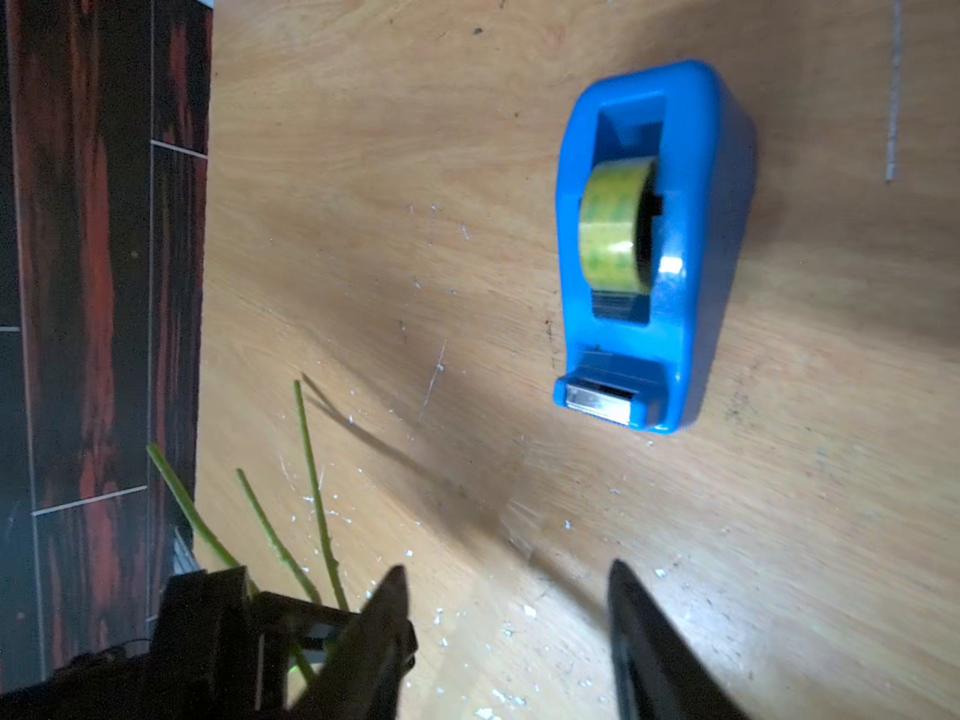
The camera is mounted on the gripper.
fingertip line-up move for the blue tape dispenser (mm) = 45 to the right and 54 up
the blue tape dispenser approach-axis distance ahead of gripper (mm) = 65
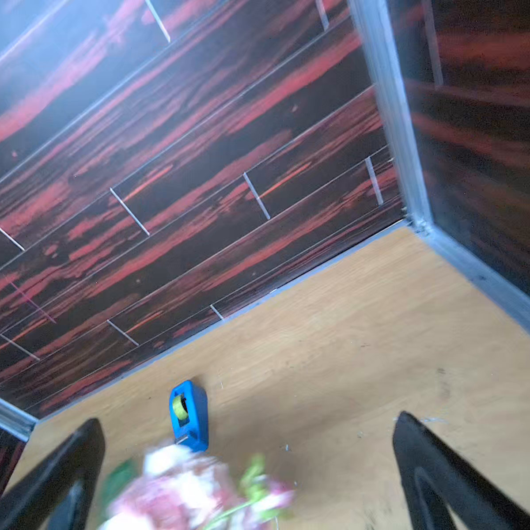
fingertip line-up move for the stem (mm) = 2 to the left and 203 down
the stem approach-axis distance ahead of gripper (mm) = 79
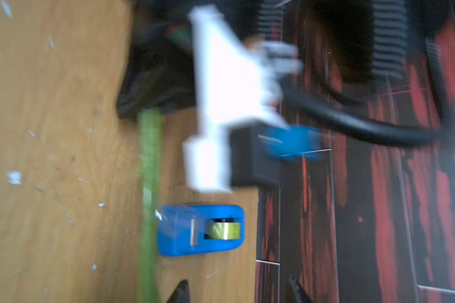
the blue tape dispenser approach-axis distance ahead of gripper (mm) = 123
